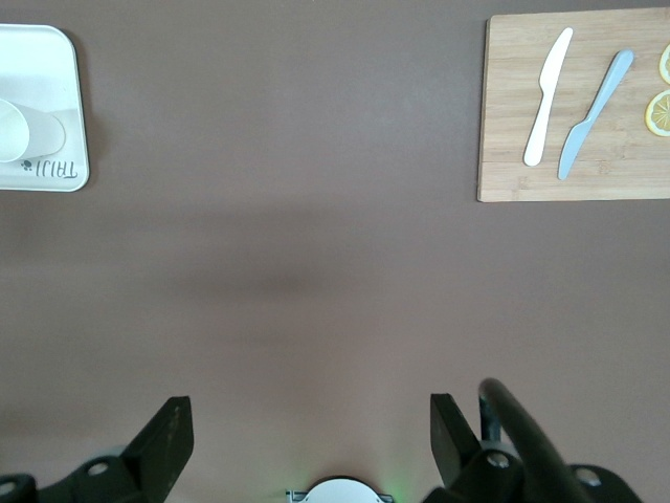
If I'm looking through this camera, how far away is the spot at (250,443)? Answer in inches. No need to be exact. around 27 inches
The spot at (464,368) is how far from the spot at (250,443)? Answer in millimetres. around 383 millimetres
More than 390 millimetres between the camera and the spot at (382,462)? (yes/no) yes
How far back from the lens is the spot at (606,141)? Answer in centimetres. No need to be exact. around 54 centimetres
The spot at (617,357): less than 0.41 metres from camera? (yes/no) no
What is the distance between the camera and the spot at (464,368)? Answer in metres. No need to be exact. around 0.65 metres
